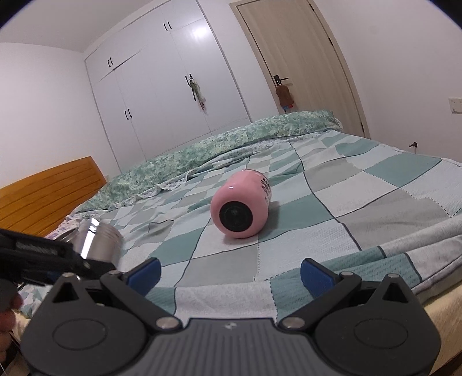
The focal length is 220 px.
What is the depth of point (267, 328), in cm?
5.5
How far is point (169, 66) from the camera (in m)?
1.94
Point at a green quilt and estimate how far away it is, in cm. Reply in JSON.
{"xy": [231, 138], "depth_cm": 106.7}
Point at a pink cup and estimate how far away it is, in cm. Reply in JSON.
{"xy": [239, 204], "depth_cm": 28.4}
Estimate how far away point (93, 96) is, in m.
2.13
